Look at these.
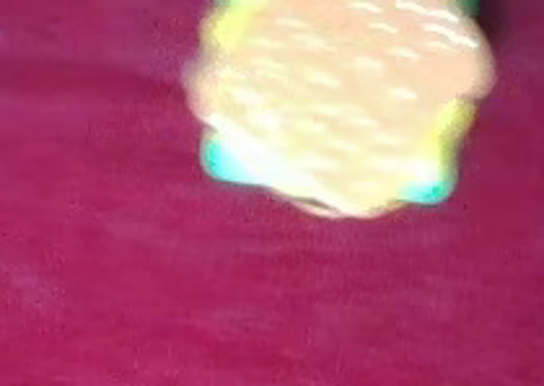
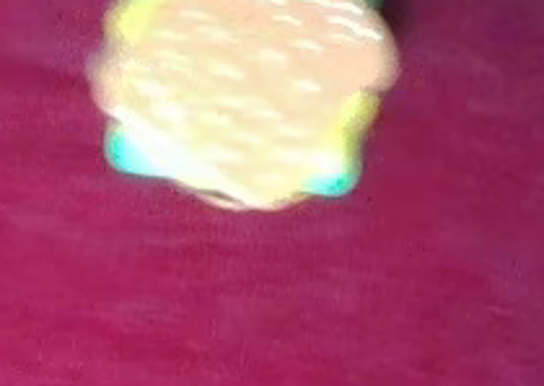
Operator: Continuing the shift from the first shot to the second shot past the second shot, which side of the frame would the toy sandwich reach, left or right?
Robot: Left.
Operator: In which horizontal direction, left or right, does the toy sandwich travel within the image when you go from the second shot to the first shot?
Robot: Right.
